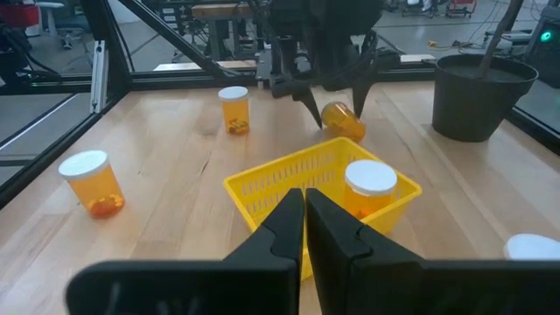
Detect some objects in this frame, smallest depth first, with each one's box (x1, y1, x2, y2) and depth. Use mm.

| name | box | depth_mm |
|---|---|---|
| yellow plastic basket | [224, 137, 422, 280] | 296 |
| black plant pot | [432, 54, 538, 142] | 386 |

